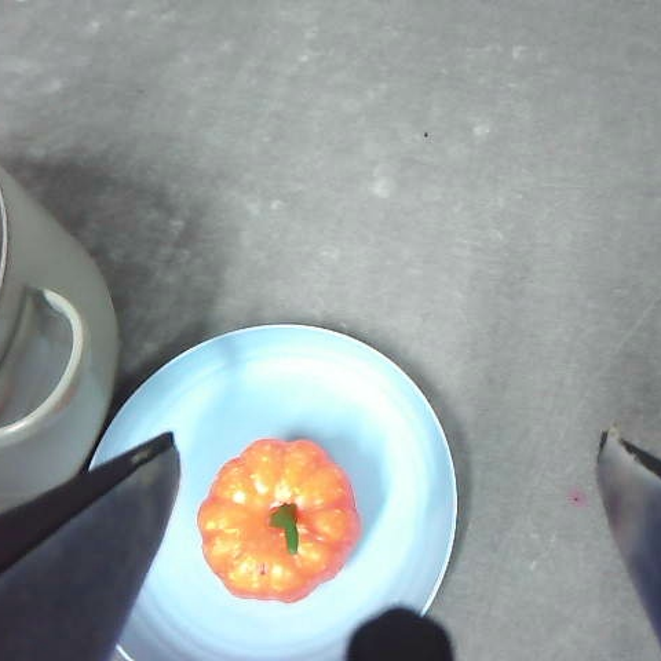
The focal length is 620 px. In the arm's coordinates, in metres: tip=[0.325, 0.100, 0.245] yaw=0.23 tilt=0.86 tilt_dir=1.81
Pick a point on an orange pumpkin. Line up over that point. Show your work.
Orange pumpkin: pixel (278, 522)
Going straight down, the gripper lands at: (386, 574)
Error right in the image ≈ -0.050 m
Error up in the image ≈ 0.015 m
Image right, in the arm's axes = (cos(yaw), sin(yaw)) = (cos(0.23), sin(0.23)) = (0.974, 0.228)
Image up, in the arm's axes = (-sin(yaw), cos(yaw)) = (-0.228, 0.974)
Move = error right × image right + error up × image up = -0.050 × (0.974, 0.228) + 0.015 × (-0.228, 0.974) = (-0.052, 0.003) m
New position = tip + move = (0.325, 0.100) + (-0.052, 0.003) = (0.273, 0.103) m
Distance to move = √((-0.052)² + 0.003²) = 0.052 m
Lined up to begin with (within 0.02 m)? 0.052 ≥ 0.02, so no
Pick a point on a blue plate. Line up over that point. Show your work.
Blue plate: pixel (285, 382)
Going straight down, the gripper lands at: (386, 574)
Error right in the image ≈ -0.062 m
Error up in the image ≈ 0.106 m
Image right, in the arm's axes = (cos(yaw), sin(yaw)) = (cos(0.23), sin(0.23)) = (0.974, 0.228)
Image up, in the arm's axes = (-sin(yaw), cos(yaw)) = (-0.228, 0.974)
Move = error right × image right + error up × image up = -0.062 × (0.974, 0.228) + 0.106 × (-0.228, 0.974) = (-0.085, 0.089) m
New position = tip + move = (0.325, 0.100) + (-0.085, 0.089) = (0.240, 0.189) m
Distance to move = √((-0.085)² + 0.089²) = 0.123 m
Lined up to begin with (within 0.02 m)? 0.123 ≥ 0.02, so no
